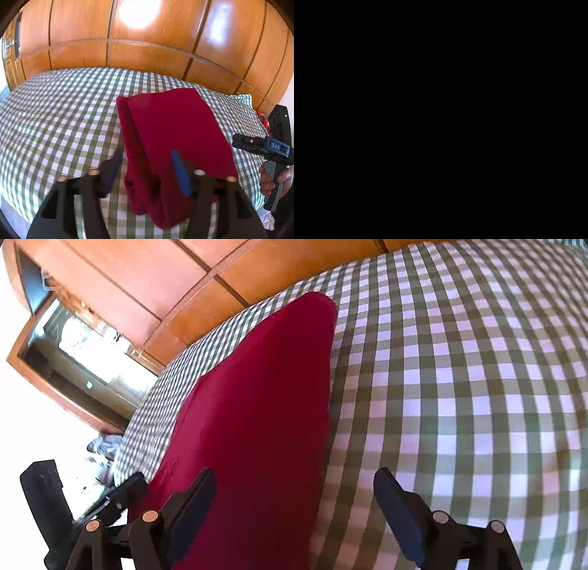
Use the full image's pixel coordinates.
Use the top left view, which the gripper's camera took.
nearer to lens (point 111,99 / the checked bedspread at pixel 60,114): checked bedspread at pixel 60,114
point-to-point distance the checked bedspread at pixel 60,114–point 108,140 (inches): 6
depth of point 192,50 (inches): 17
point 128,215 z distance from camera (inches): 5
range to point 108,140 (inches): 8
